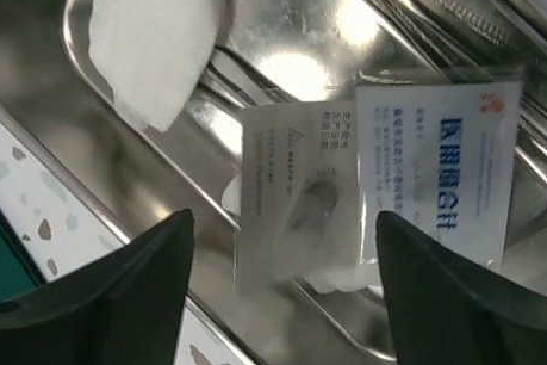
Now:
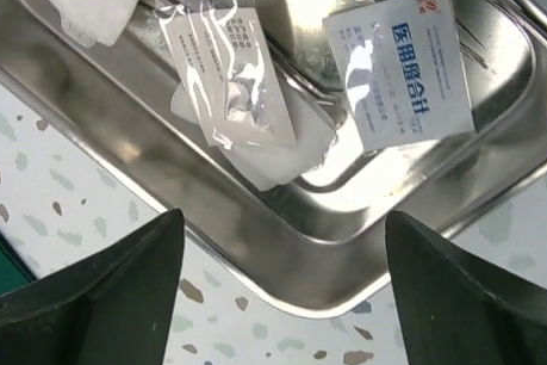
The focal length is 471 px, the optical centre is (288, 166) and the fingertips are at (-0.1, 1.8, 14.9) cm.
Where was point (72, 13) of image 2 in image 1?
[125, 94]
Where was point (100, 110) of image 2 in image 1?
[151, 184]
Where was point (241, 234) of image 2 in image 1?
[288, 340]
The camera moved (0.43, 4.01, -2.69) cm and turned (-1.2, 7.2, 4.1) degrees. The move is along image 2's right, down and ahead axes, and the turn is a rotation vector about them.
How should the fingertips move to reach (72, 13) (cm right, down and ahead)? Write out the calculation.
Same point in image 1: (125, 94)
Lens distortion: small
Without the rotation = (125, 94) rotated by (1.2, -7.2, -4.1) degrees = (49, 94)
Parallax in y = 94 - 13 = 81 px
Pixels from centre = 94 - 166 = -72 px
Depth = (focal length * move down - pixels from centre * move ahead) / parallax = (471 * 4.01 - (-72) * (-2.69)) / 81 = (1888.71 - 193.68) / 81 = 1695.03 / 81 = 20.9 cm
Right of the camera ≈ -9.8 cm
Down from the camera ≈ -6.9 cm
Offset = (right, down, depth) - fingertips = (-9.8, -6.9, 20.9) - (-0.1, 1.8, 14.9) = (-9.7, -8.7, 6.0) cm
Is that point where the fingertips would close? no
